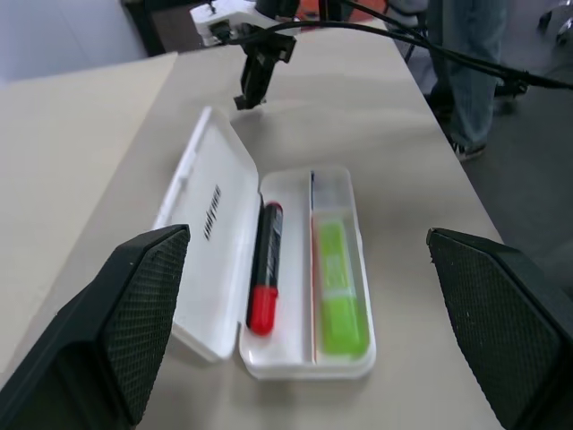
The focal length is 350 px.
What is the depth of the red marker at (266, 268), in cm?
24.8
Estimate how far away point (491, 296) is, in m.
0.07
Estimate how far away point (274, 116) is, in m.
0.45
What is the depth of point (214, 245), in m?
0.23
